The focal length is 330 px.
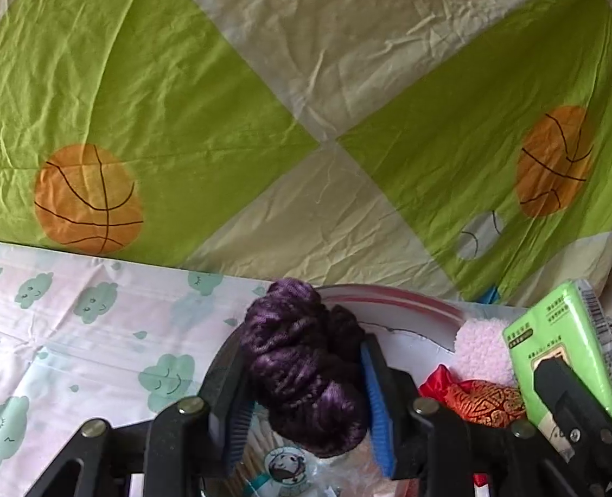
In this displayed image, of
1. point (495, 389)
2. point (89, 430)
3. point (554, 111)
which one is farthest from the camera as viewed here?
point (554, 111)

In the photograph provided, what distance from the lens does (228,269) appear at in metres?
0.386

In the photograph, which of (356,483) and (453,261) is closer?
(356,483)

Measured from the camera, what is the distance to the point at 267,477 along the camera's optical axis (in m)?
0.137

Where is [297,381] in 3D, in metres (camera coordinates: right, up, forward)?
(-0.003, -0.038, 0.089)

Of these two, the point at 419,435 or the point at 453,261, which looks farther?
the point at 453,261

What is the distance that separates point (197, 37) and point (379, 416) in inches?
11.52

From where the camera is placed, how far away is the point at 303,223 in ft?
1.184

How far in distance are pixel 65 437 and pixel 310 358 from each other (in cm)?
21.5

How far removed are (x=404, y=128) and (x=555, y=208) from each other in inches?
9.85

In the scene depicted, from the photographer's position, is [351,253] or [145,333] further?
[351,253]

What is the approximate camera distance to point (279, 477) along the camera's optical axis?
138mm

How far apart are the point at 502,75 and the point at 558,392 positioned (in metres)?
0.325

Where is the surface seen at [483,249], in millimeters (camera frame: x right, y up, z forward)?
(227, 0, 381)

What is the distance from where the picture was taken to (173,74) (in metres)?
0.244

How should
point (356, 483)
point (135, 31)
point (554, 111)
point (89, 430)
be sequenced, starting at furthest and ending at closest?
point (554, 111)
point (135, 31)
point (356, 483)
point (89, 430)

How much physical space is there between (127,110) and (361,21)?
8.79 inches

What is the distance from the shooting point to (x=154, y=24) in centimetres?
21.7

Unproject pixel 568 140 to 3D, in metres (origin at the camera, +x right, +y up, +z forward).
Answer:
(0.330, 0.139, 0.304)

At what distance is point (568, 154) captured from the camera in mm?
313

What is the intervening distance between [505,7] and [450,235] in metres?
0.277

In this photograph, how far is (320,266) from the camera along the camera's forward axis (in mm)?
394

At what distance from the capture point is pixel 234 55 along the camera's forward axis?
24.3 cm
